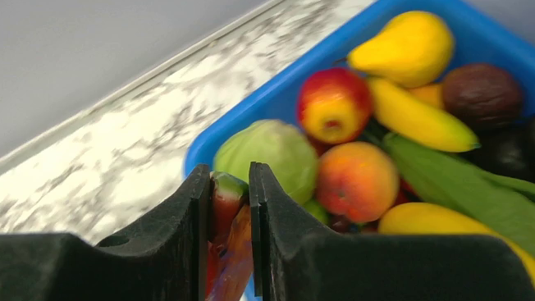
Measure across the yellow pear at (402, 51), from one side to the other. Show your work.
Physical size ≈ 6.7 cm
Edges: (384, 28), (428, 83)
Size in the image = √((428 − 384)² + (83 − 28)²) = 70 px
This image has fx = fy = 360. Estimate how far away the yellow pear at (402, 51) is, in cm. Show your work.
Depth = focal length × physical size / size in the image = 360 × 6.7 / 70 = 34.5 cm
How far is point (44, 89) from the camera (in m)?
0.573
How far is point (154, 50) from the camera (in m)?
0.589
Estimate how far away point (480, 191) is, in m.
0.272
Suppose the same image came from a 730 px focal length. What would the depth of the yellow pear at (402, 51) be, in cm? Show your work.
Depth = focal length × physical size / size in the image = 730 × 6.7 / 70 = 69.9 cm
